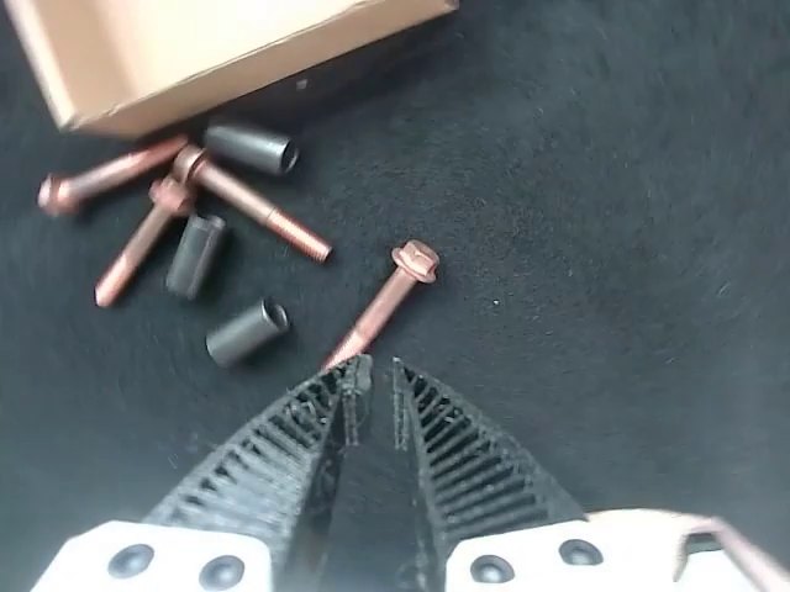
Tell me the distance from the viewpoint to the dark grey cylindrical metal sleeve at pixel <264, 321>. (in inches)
9.6 in
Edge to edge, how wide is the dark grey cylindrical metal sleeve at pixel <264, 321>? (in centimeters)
1.6 cm
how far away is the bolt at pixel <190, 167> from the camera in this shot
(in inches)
9.2 in
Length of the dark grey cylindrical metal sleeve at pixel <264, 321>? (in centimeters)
3.7 cm
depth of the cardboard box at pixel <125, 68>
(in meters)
0.235 m
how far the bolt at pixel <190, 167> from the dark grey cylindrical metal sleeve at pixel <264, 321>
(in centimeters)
7.1 cm
